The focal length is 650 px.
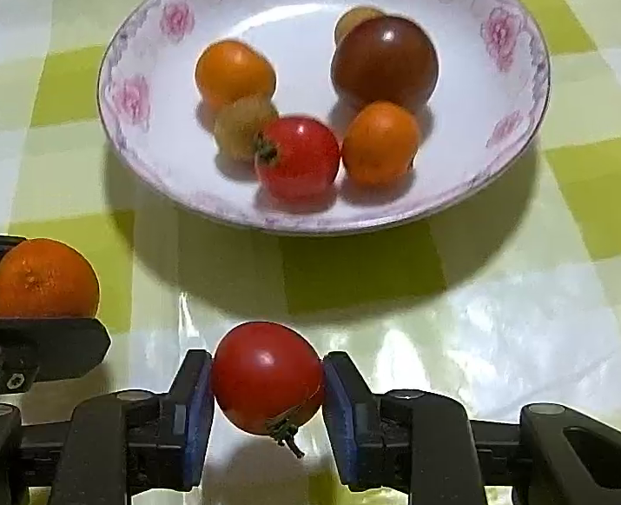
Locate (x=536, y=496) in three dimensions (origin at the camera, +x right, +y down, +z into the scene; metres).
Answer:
(0.031, 0.034, 0.081)

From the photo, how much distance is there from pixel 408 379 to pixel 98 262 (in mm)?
121

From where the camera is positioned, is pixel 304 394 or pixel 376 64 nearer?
pixel 304 394

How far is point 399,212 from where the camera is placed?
0.198 m

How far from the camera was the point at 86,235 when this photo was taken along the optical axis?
0.242 metres

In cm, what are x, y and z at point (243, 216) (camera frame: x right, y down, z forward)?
(-2.1, -1.1, 20.1)

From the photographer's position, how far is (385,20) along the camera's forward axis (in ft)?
0.773

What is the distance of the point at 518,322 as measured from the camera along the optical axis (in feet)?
0.687

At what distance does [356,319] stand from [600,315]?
8.5cm

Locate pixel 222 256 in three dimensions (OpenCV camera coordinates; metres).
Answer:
(-0.032, 0.002, 0.233)

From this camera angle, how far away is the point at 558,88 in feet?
0.889

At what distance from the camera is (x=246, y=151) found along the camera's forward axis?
0.236 meters

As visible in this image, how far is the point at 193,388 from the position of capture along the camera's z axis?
0.383ft

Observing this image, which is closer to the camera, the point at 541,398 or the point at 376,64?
the point at 541,398

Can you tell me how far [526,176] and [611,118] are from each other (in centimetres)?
5.6

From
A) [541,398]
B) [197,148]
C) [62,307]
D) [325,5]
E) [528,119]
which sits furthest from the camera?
[325,5]

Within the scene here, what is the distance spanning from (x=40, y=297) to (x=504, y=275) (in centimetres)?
15.2

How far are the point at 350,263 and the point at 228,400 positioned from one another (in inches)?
4.02

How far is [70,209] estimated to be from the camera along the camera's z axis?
25.0cm

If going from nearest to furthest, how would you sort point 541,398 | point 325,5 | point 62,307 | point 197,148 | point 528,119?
point 62,307, point 541,398, point 528,119, point 197,148, point 325,5

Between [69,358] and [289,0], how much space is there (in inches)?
8.40

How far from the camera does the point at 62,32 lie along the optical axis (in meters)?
0.316

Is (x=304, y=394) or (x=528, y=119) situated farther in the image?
(x=528, y=119)
